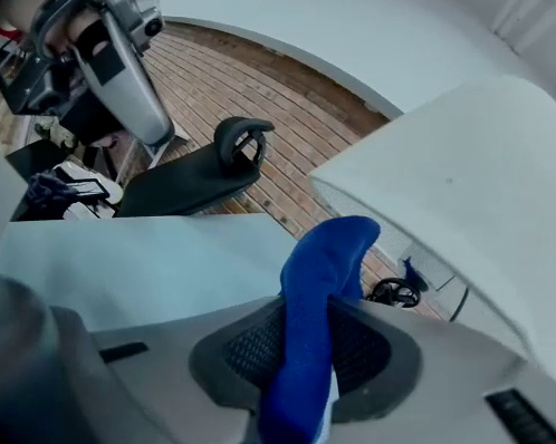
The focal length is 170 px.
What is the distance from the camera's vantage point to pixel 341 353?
0.083m

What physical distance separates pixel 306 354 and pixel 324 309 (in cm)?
3.0

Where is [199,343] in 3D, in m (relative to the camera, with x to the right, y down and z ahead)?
(-0.031, 0.045, 0.055)

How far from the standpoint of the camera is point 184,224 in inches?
12.72

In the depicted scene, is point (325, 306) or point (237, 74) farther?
point (237, 74)

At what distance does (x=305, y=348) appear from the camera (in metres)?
0.088

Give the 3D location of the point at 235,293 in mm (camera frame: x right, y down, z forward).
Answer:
(-74, 120, 273)

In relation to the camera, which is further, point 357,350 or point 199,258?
point 199,258

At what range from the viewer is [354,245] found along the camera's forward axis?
0.345 ft

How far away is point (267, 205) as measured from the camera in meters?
0.784

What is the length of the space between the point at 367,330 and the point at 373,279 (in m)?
0.741

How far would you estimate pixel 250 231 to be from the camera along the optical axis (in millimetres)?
508

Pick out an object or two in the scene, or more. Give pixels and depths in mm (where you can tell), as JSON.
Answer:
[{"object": "blue cloth", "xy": [316, 295], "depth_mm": 96}, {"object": "shade", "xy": [483, 194]}]

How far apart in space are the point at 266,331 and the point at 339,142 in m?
0.772

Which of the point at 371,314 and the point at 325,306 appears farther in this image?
the point at 325,306

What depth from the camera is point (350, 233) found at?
10.7cm

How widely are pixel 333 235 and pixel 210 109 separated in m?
1.096

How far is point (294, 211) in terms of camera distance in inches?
29.45
